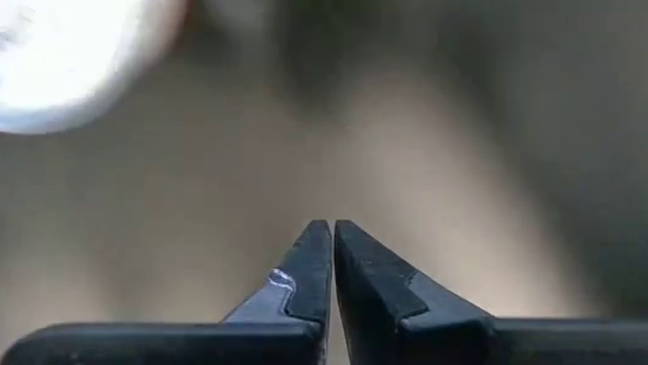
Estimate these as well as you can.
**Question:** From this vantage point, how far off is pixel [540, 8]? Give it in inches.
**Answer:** about 4.5 in

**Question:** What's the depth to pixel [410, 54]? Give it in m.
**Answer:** about 0.121 m

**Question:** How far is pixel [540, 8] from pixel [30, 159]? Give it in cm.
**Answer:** about 17.7 cm

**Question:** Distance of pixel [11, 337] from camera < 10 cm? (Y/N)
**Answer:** N

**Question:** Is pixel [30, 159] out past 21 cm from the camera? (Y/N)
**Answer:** N

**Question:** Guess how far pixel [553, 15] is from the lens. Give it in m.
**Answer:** about 0.115 m

